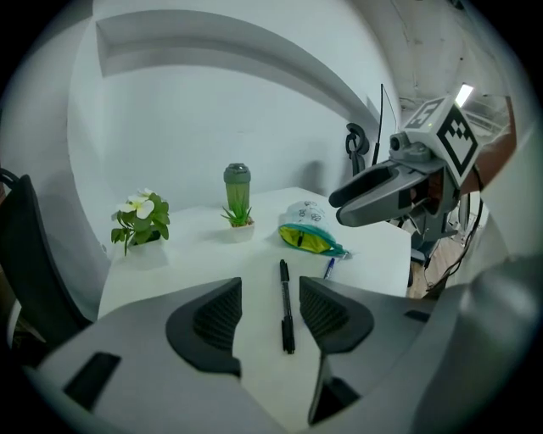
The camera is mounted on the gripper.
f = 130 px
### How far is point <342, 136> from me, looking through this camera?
Roughly 964 mm.

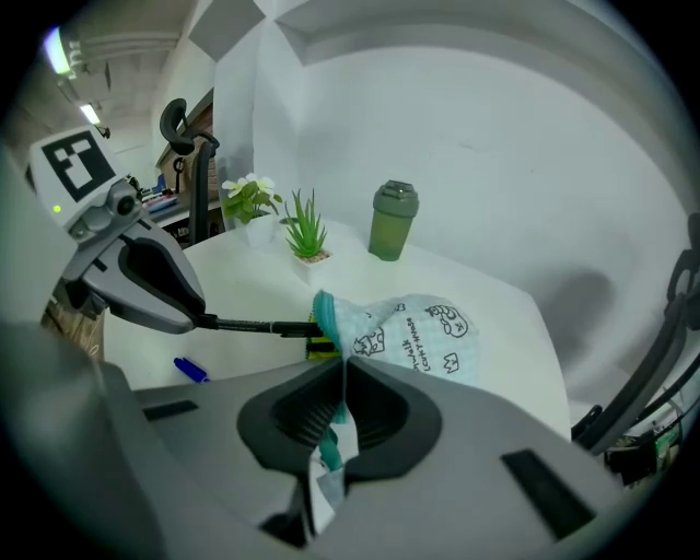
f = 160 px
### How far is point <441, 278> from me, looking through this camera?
Roughly 315 mm.

